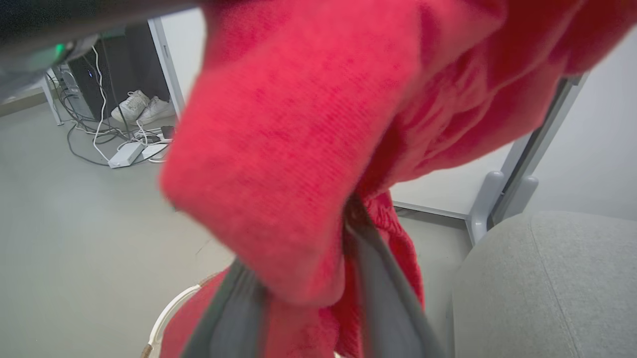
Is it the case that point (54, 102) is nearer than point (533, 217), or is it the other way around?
point (533, 217)

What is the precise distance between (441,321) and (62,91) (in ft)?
7.20

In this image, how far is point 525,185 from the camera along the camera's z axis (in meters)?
0.60

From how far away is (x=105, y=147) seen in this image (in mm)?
1230

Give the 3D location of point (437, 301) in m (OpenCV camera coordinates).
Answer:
(0.300, 0.306, 0.590)

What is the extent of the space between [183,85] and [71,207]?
2.127ft

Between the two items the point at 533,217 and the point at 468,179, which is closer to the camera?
the point at 533,217

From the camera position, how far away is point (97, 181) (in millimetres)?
997

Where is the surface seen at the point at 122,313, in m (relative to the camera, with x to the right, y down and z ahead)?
(-0.467, 0.330, 0.563)

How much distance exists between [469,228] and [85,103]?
6.660 feet

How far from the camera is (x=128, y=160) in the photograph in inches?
43.46

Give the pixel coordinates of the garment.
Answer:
(308, 149)

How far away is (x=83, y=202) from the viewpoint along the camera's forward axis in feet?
2.94

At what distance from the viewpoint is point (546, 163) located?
56.6 cm

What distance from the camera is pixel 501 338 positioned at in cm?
28.0

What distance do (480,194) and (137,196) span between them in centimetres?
117.4

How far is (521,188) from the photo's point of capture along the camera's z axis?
612mm

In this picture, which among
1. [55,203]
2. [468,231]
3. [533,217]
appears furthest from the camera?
[55,203]
